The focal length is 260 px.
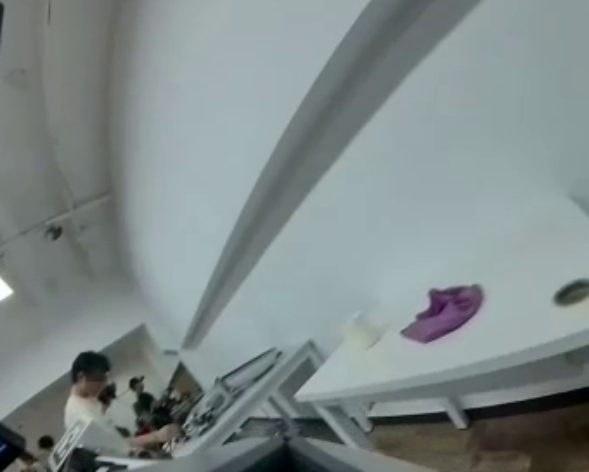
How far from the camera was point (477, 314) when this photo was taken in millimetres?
407

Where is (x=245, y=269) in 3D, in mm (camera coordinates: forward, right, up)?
(1651, -317, -209)

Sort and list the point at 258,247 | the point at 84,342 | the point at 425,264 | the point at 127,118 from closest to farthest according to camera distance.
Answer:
the point at 425,264 → the point at 258,247 → the point at 127,118 → the point at 84,342

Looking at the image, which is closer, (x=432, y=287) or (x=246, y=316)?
(x=432, y=287)

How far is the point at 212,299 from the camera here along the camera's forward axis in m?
2.08

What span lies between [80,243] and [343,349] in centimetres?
316.7

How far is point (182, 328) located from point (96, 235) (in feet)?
5.12

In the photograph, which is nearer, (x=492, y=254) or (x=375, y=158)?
(x=492, y=254)

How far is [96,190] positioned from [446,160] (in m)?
2.90

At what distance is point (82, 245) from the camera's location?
2583 mm

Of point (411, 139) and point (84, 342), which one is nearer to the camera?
point (411, 139)

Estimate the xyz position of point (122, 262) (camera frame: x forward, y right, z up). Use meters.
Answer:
(3.326, -2.450, -0.269)

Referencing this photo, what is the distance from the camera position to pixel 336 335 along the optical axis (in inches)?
51.26

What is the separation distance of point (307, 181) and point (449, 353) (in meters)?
0.89

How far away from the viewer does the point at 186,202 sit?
5.082 ft

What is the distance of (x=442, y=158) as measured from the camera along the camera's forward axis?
760 millimetres

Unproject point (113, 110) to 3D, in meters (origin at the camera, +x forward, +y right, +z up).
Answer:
(1.823, -1.382, 1.067)

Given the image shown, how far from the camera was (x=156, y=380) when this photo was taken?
341.1 centimetres

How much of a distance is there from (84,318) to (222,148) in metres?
3.29

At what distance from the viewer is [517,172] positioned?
0.62 meters

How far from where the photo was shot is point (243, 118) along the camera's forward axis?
1.05 meters

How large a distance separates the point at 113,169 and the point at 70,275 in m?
1.81

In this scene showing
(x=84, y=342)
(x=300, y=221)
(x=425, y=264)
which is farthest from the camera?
(x=84, y=342)
